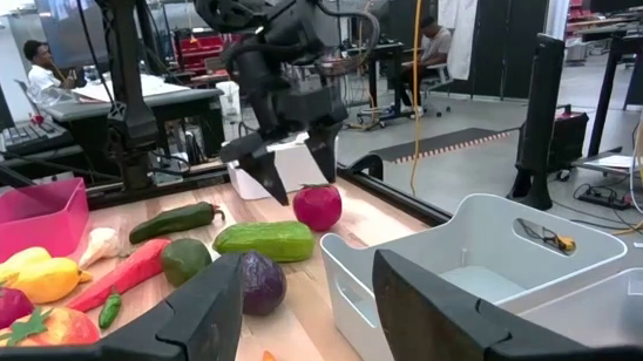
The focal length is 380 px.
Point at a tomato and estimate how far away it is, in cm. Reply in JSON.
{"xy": [317, 206], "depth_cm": 50.2}
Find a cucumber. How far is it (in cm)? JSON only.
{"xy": [262, 239], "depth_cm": 44.3}
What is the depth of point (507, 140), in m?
3.87
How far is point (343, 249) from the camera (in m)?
0.34
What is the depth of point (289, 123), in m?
0.47
